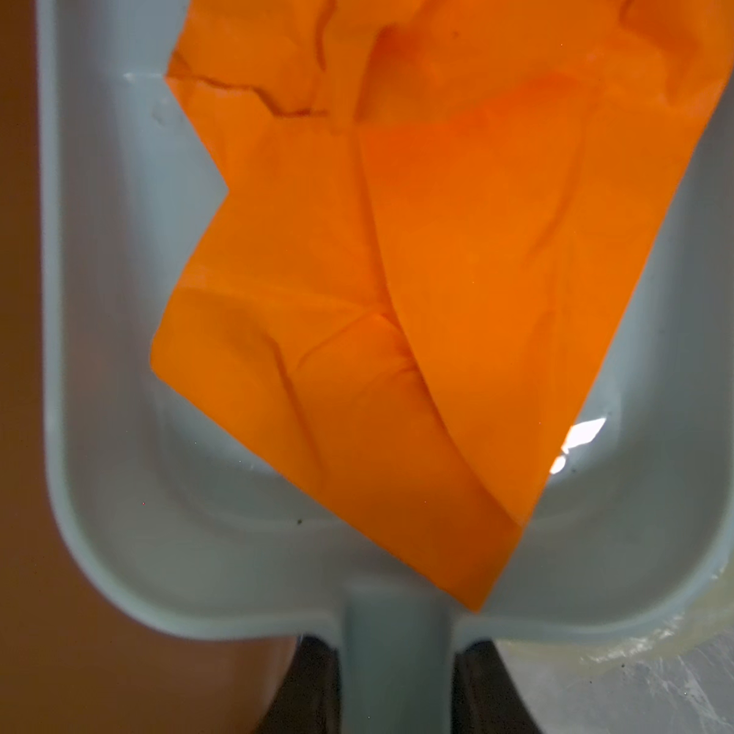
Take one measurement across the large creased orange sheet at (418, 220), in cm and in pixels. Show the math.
True size ≈ 9.1 cm
Edges: (189, 119), (623, 311)
Apparent size = √((623 − 189)² + (311 − 119)²) = 475 px
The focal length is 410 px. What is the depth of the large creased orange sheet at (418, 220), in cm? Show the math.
Distance = focal length × true size / apparent size = 410 × 9.1 / 475 = 7.9 cm
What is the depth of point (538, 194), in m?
0.074
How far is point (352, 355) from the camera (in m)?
0.080
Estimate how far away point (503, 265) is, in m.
0.075
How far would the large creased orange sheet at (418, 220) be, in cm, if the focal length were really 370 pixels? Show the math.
Distance = focal length × true size / apparent size = 370 × 9.1 / 475 = 7.1 cm
